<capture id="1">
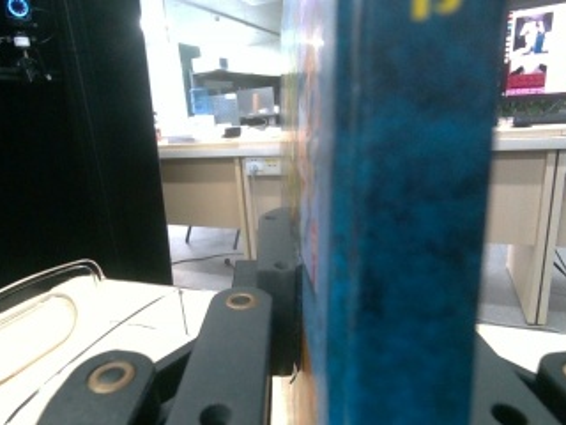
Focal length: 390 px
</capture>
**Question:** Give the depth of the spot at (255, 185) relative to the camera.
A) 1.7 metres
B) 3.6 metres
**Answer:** A)

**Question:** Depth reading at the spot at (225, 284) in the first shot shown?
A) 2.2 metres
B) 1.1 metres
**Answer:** A)

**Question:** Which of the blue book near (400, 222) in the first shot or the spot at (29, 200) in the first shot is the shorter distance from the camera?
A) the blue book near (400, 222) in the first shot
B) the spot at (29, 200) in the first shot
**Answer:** A)

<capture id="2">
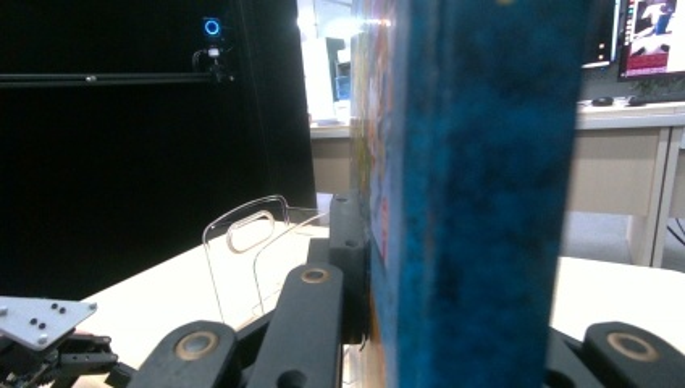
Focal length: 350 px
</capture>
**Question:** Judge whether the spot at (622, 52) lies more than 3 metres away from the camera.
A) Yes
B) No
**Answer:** B)

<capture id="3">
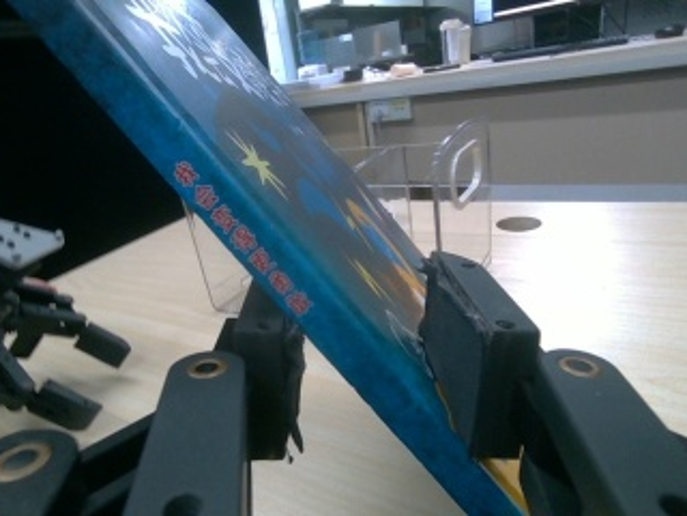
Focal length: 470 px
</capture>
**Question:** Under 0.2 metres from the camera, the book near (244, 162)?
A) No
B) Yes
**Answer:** B)

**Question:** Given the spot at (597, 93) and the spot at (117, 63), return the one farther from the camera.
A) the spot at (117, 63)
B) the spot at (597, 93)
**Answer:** B)

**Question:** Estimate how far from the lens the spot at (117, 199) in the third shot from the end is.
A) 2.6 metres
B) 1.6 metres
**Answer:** B)

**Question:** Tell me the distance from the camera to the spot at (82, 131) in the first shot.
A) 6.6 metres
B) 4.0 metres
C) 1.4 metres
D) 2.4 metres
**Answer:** C)

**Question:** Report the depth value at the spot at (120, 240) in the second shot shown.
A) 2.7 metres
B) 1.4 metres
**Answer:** B)

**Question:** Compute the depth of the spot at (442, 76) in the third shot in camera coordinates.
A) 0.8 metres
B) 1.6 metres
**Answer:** B)

